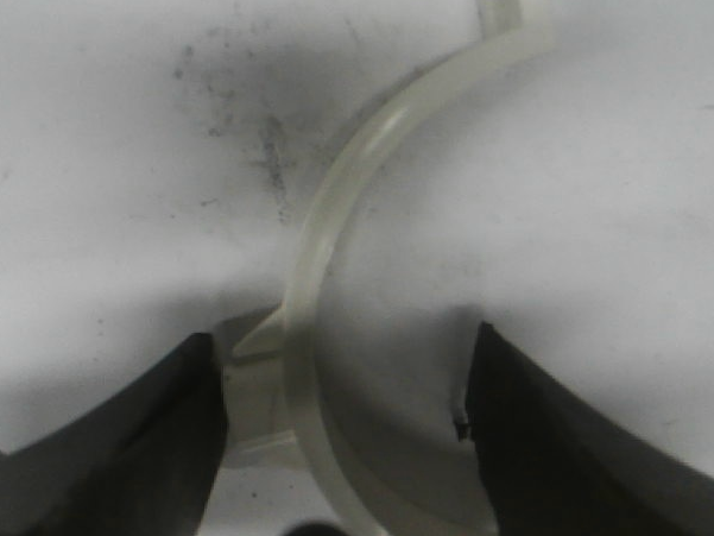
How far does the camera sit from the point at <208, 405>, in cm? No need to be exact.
~11 cm.

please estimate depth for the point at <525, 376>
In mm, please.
~100 mm.

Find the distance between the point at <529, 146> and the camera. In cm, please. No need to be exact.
~12 cm.

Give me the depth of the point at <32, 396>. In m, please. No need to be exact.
~0.12 m.

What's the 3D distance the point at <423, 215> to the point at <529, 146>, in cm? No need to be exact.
~3 cm.

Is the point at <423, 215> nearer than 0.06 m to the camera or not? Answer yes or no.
No.

